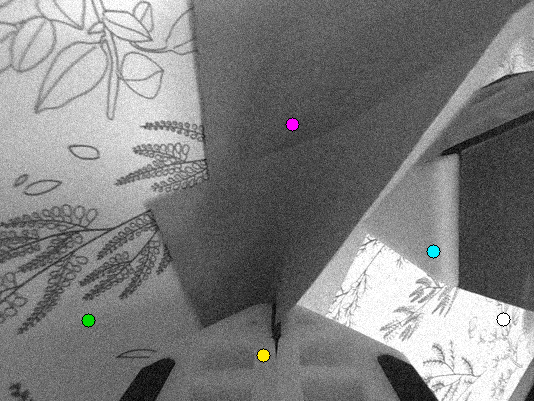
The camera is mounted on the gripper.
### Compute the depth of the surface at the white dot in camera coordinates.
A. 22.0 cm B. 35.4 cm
A

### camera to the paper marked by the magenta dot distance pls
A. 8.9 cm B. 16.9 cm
A

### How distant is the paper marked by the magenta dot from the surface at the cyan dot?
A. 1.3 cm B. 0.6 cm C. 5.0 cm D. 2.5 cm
C

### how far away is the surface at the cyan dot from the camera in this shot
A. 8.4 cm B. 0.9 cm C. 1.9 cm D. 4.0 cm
A

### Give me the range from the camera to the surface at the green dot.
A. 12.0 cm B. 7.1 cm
B

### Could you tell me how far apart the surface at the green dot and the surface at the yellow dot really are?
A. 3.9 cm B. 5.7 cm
A

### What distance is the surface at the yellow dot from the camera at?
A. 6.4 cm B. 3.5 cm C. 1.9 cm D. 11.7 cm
A

